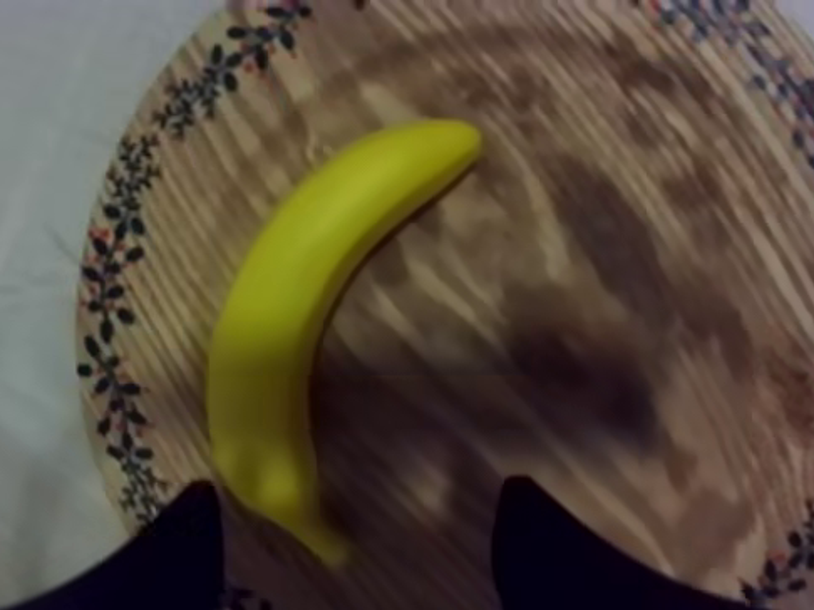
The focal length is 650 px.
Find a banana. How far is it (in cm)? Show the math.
Position in the image: (298, 302)
Edge pixels: (258, 514), (384, 129)
Apparent size = √((384 - 258)² + (514 - 129)²) = 405 px
Physical size ≈ 14.3 cm
Depth = focal length × physical size / apparent size = 650 × 14.3 / 405 = 23.0 cm
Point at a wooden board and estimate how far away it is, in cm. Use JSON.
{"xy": [617, 252], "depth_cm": 20.9}
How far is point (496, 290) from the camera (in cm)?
22.1
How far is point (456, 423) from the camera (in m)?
0.23
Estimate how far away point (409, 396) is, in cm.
23.0
